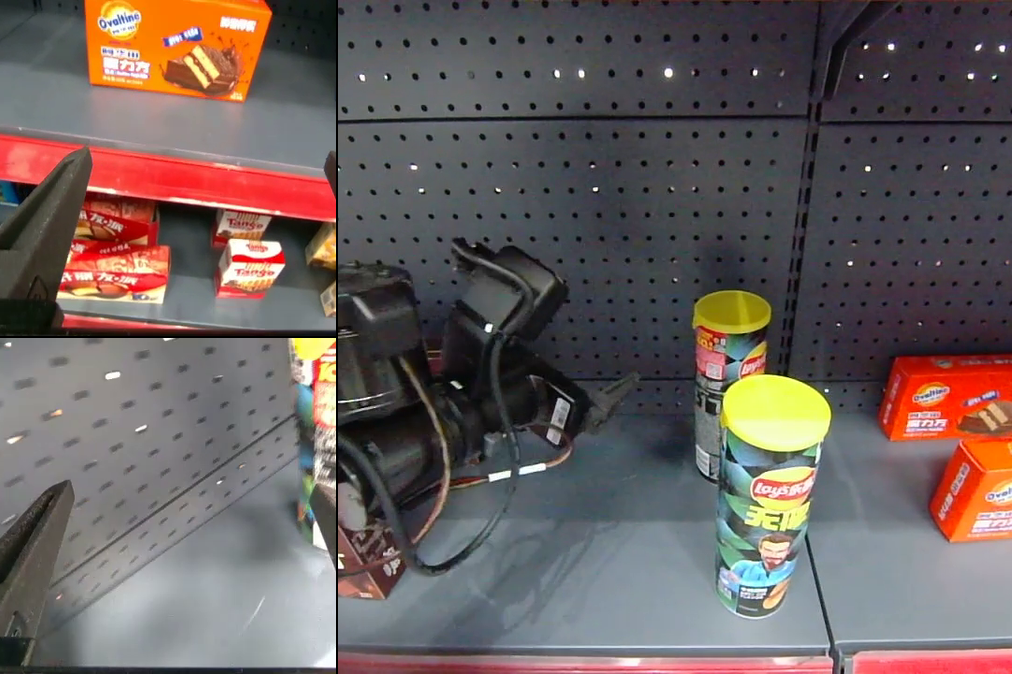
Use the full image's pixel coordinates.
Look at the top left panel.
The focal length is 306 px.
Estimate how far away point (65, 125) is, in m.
0.277
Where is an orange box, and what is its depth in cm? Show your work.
Pixel: (177, 48)
Endpoints: (87, 51), (260, 51)
Span in pixels = 260 − 87 = 173 px
True span ≈ 17.7 cm
Distance = focal length × true span ÷ span in pixels = 306 × 17.7 ÷ 173 = 31.3 cm
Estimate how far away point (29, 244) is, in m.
0.076
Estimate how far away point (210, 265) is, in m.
0.639
